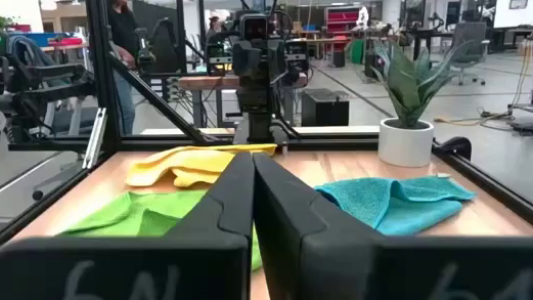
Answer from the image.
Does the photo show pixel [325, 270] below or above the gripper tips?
below
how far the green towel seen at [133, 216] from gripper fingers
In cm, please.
44.8
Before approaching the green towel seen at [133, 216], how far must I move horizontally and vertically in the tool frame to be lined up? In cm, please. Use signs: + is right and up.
(-15.1, -26.6)
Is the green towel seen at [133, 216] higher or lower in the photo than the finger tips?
lower
